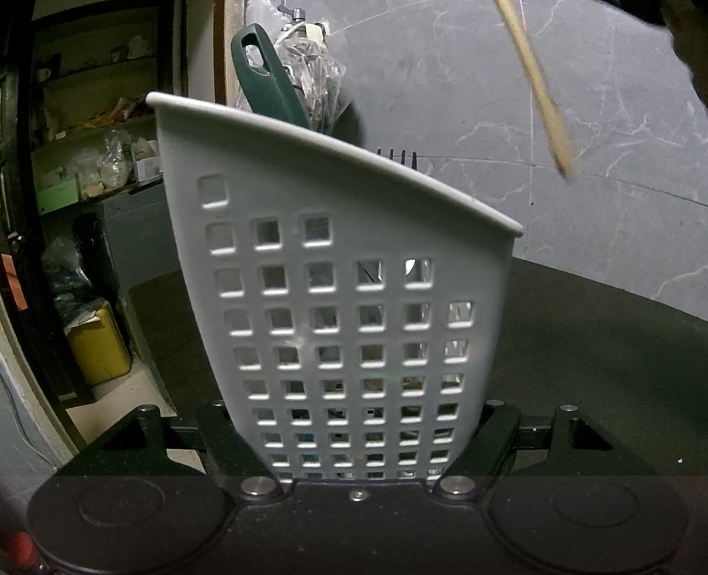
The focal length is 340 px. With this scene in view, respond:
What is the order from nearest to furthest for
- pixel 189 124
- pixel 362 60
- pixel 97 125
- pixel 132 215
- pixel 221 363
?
pixel 189 124
pixel 221 363
pixel 362 60
pixel 132 215
pixel 97 125

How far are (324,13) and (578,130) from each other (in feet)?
1.95

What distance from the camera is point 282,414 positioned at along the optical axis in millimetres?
78

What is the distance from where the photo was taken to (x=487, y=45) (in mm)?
386

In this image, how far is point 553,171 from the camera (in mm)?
393

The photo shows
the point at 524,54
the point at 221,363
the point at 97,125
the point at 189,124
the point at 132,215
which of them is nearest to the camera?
the point at 189,124

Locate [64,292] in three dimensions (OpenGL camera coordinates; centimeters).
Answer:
(-126.9, -0.2, -109.6)

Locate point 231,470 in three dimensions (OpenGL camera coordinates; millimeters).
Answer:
(-25, -37, -59)

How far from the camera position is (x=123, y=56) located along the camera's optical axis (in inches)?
47.52

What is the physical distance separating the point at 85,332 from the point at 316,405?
158.7cm

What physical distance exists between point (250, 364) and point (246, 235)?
3.0 centimetres

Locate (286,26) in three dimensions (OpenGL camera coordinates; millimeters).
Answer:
(-141, 551, -550)

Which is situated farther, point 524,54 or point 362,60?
point 362,60

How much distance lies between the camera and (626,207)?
0.33 m

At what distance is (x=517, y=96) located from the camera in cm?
38.9

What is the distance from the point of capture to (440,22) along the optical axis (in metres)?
0.42

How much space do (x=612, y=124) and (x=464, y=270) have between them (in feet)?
1.44

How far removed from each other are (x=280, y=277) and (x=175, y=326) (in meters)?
0.32

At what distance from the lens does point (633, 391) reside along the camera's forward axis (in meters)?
0.19

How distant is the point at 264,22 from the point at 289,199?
800mm

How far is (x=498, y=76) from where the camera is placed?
1.299ft

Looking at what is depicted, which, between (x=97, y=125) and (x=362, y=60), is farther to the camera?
(x=97, y=125)

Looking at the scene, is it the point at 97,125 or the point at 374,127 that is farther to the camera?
the point at 97,125
